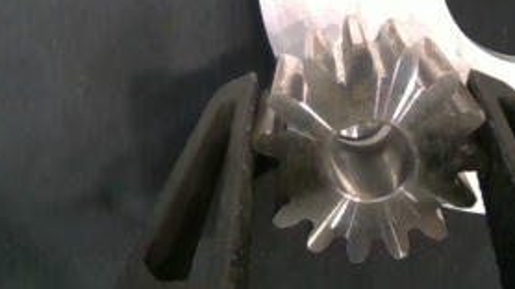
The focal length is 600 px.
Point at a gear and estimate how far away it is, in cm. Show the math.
Pixel: (373, 113)
Endpoints: (353, 259), (380, 28)
Apparent size = √((380 - 353)² + (259 - 28)²) = 233 px
Actual size ≈ 4.4 cm
Distance = focal length × actual size / apparent size = 600 × 4.4 / 233 = 11.3 cm
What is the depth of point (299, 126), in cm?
10.4
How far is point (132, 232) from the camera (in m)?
0.177
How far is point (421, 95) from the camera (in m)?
0.103
